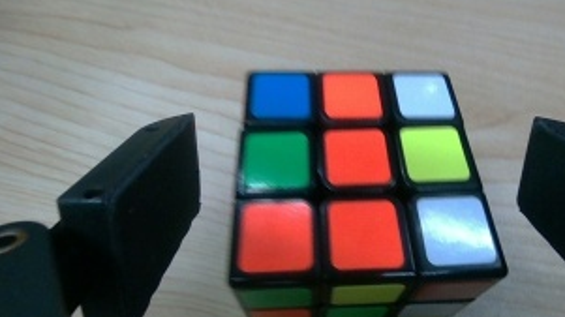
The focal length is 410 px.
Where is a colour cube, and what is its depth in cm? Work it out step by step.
Position in the image: (366, 254)
Edge pixels: (237, 203), (487, 203)
Size in the image = 487 - 237 = 250 px
True size ≈ 5.4 cm
Depth = focal length * true size / size in the image = 410 * 5.4 / 250 = 8.9 cm
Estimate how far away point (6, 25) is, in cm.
20.0
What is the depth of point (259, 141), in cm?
9.7
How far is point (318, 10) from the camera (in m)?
0.214
